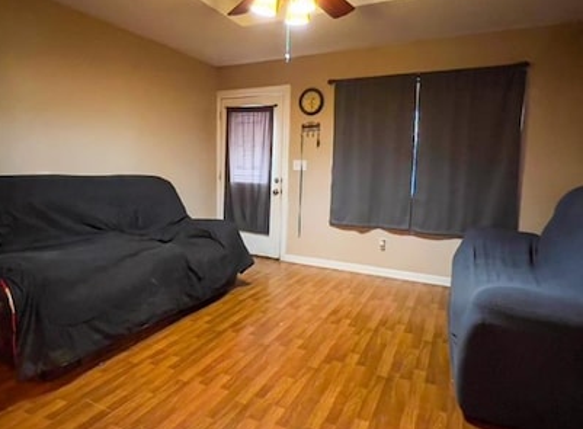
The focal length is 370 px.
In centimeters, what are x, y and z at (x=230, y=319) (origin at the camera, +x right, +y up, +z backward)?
(-45, -75, -263)

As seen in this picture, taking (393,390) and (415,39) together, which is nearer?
(393,390)

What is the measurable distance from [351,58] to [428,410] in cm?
320

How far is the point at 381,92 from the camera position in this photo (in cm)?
364

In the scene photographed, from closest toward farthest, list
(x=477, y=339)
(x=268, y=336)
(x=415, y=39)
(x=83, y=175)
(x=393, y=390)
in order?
(x=477, y=339), (x=393, y=390), (x=268, y=336), (x=83, y=175), (x=415, y=39)

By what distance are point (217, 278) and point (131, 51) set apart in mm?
2200

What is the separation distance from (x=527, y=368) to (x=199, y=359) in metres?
1.58

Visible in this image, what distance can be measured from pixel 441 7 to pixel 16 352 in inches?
134

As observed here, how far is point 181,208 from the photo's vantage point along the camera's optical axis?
11.3ft

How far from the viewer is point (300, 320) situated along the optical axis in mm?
2675

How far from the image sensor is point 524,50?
3195 mm

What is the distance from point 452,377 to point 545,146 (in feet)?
7.44

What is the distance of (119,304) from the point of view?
2.06 metres

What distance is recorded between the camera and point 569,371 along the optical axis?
151 cm

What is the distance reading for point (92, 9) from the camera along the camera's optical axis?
2.74 metres

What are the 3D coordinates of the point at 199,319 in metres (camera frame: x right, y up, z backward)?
(-0.67, -0.75, -2.61)

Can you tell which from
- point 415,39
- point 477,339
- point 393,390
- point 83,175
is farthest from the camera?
point 415,39

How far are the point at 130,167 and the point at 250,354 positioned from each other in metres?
2.16

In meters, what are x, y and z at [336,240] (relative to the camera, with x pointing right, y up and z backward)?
(0.47, -0.28, -4.05)

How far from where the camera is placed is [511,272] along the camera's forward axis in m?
2.17

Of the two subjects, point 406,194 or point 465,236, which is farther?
point 406,194

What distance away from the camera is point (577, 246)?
7.13ft

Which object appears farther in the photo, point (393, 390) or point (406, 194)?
point (406, 194)
